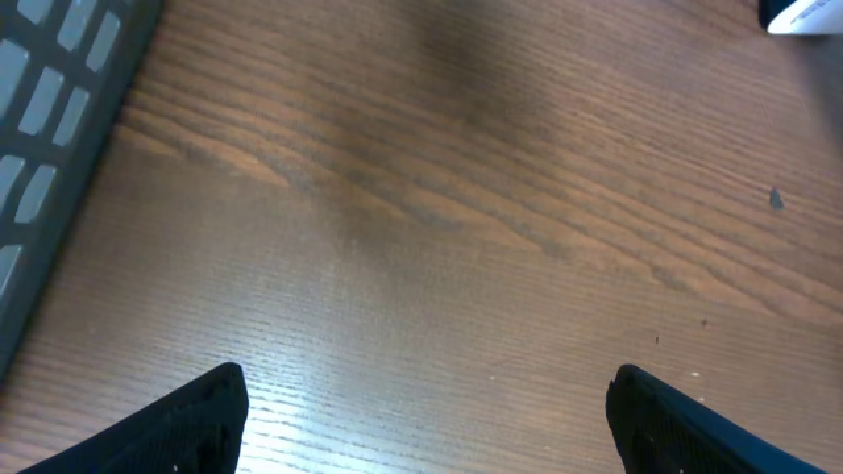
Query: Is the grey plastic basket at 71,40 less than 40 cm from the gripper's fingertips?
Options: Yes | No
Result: Yes
